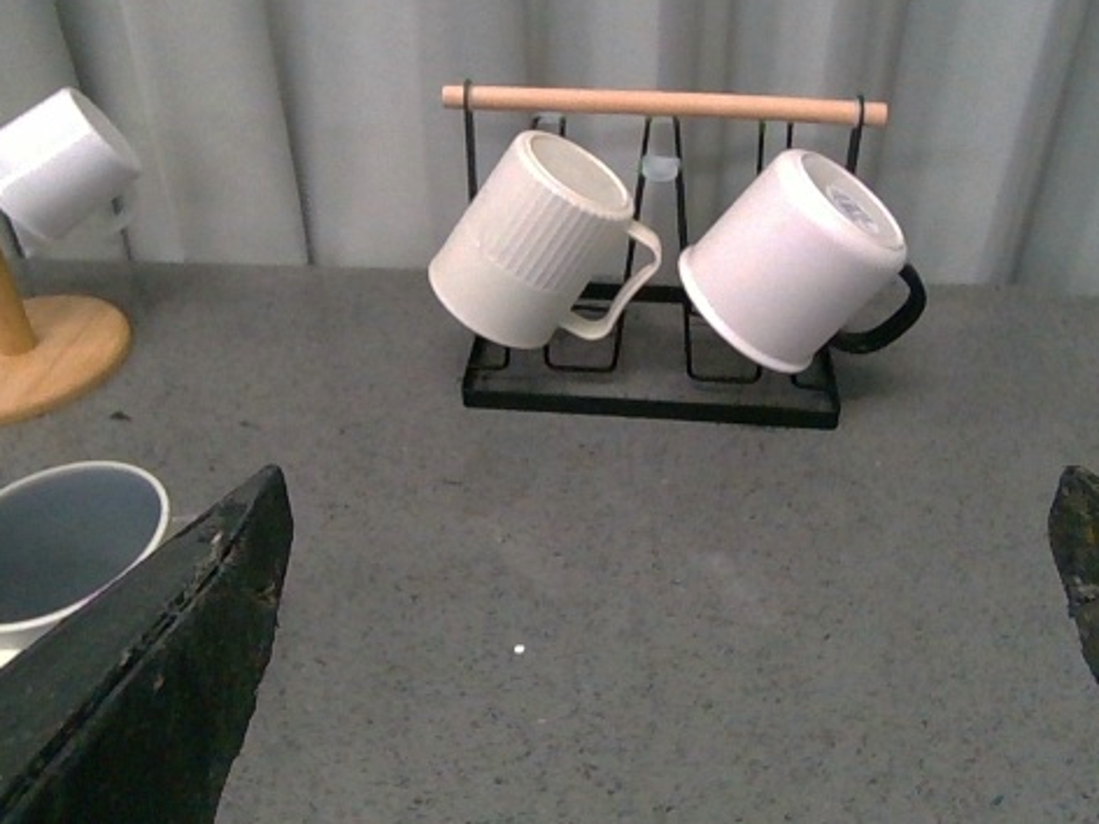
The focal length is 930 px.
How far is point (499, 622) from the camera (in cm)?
42.3
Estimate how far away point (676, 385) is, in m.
0.57
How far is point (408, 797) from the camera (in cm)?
35.3
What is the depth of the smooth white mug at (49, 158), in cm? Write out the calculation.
Actual span ≈ 6.5 cm
Opposite edges: (19, 116), (88, 212)
Span in pixels = sqrt((88 - 19)^2 + (212 - 116)^2) = 118 px
Distance = focal length * actual span / span in pixels = 930 * 6.5 / 118 = 51.2 cm
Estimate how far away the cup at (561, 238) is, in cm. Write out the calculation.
Actual span ≈ 11.4 cm
Opposite edges: (490, 340), (609, 170)
Span in pixels = sqrt((609 - 490)^2 + (340 - 170)^2) = 208 px
Distance = focal length * actual span / span in pixels = 930 * 11.4 / 208 = 51.0 cm
